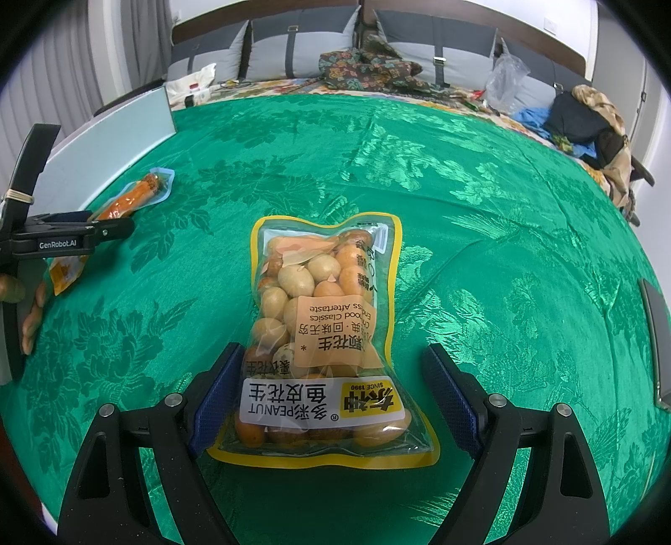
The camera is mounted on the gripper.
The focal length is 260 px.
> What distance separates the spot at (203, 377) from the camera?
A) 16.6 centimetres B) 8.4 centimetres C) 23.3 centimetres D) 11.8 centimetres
B
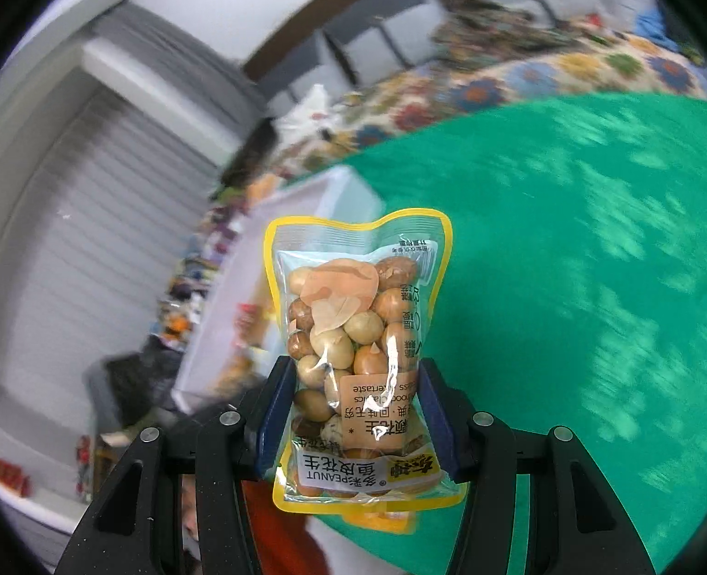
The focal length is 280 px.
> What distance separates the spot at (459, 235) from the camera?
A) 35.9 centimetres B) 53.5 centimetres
A
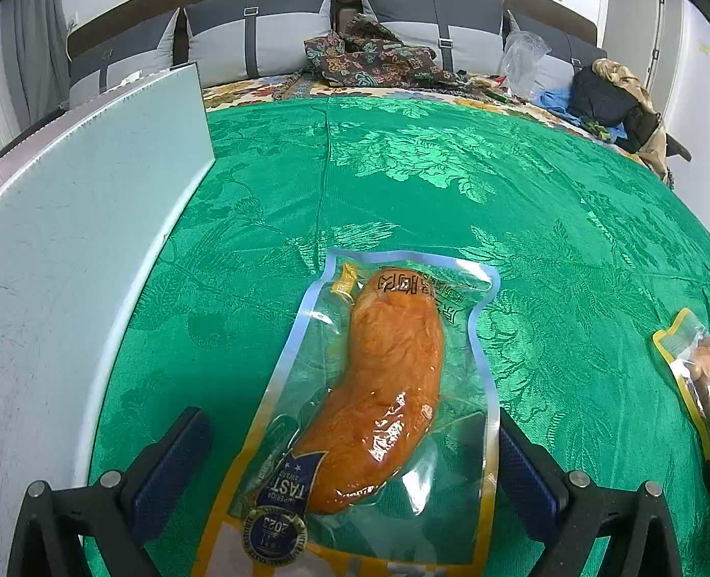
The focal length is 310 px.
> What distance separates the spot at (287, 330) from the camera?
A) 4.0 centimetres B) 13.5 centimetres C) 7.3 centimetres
B
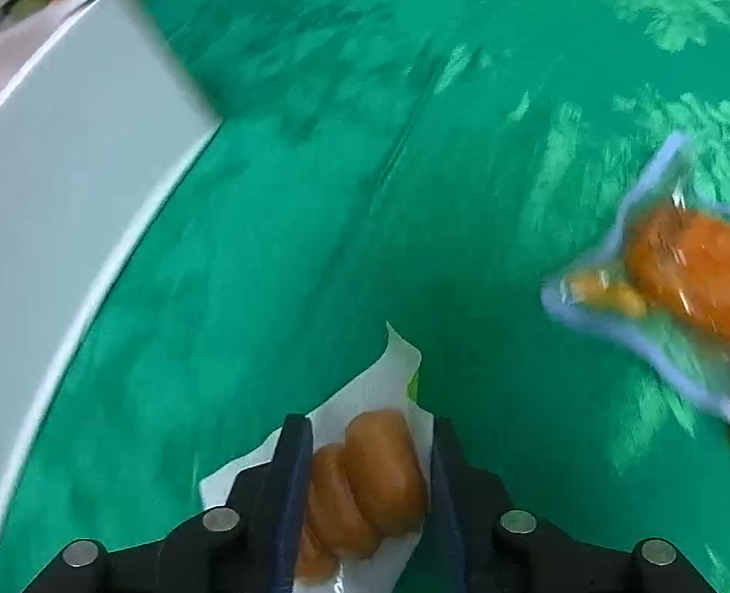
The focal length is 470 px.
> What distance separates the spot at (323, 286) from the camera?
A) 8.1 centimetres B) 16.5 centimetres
B
